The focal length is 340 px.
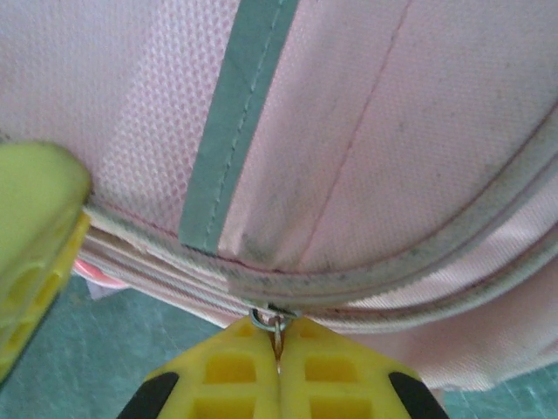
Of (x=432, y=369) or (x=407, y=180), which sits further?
(x=432, y=369)

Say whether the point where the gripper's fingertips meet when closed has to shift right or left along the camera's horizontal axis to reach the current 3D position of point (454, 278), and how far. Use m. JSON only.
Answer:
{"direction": "right", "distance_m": 0.041}

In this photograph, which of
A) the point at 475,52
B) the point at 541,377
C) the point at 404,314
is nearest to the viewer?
the point at 475,52

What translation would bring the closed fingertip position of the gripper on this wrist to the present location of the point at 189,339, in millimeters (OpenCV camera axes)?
(-59, 48, 120)

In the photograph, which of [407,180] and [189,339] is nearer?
[407,180]

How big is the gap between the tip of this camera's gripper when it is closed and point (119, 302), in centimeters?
18.6

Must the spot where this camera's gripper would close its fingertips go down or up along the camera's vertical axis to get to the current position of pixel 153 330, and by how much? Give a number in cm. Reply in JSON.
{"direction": "down", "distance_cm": 4.7}

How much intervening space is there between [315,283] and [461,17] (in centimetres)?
5.6

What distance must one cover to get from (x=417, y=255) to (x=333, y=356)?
0.089 feet

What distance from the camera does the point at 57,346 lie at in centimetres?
26.3

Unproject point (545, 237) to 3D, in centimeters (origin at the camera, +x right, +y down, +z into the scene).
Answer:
(5.9, 0.7, 7.6)

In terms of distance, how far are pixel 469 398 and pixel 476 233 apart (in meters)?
0.13

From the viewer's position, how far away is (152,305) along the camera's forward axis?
22.5cm

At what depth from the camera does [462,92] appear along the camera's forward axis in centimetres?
6.2

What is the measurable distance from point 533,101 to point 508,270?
0.130 ft

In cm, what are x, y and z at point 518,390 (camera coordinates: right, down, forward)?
(10.2, 7.9, 14.6)

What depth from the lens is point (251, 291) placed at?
72 millimetres

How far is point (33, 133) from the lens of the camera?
0.07 m

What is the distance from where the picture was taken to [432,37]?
6.1 centimetres

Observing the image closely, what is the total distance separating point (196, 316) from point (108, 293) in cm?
7.6

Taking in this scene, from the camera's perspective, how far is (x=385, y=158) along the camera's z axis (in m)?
0.07

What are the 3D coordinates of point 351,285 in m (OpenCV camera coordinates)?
(0.014, 0.016, 0.071)

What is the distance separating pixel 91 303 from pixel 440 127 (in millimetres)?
264

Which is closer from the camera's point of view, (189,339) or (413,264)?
(413,264)

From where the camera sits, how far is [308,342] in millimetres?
75

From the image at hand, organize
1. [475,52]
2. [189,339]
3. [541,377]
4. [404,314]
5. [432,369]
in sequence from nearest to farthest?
1. [475,52]
2. [404,314]
3. [432,369]
4. [541,377]
5. [189,339]

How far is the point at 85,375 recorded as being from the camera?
9.93 inches
